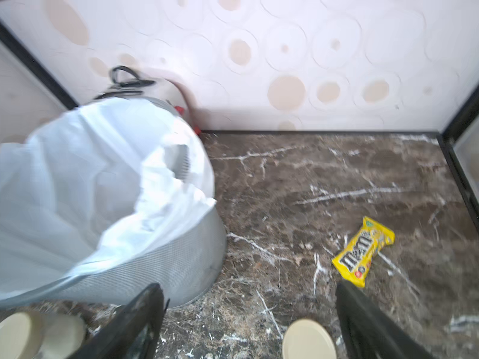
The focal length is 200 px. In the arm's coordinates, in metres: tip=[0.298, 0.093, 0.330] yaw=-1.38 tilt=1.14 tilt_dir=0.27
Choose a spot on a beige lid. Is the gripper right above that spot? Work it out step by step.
Beige lid: pixel (307, 343)
Spot straight below the gripper: (283, 334)
Error right in the image ≈ 0.038 m
Error up in the image ≈ -0.011 m
Image right, in the arm's axes = (cos(yaw), sin(yaw)) = (cos(-1.38), sin(-1.38)) = (0.190, -0.982)
Image up, in the arm's axes = (-sin(yaw), cos(yaw)) = (0.982, 0.190)
Move = error right × image right + error up × image up = 0.038 × (0.190, -0.982) + (-0.011) × (0.982, 0.190) = (-0.004, -0.039) m
Goal = tip + move = (0.298, 0.093) + (-0.004, -0.039) = (0.294, 0.054) m
Distance to move = √((-0.004)² + (-0.039)²) = 0.039 m
Lined up (within 0.02 m)? 0.039 ≥ 0.02, so no
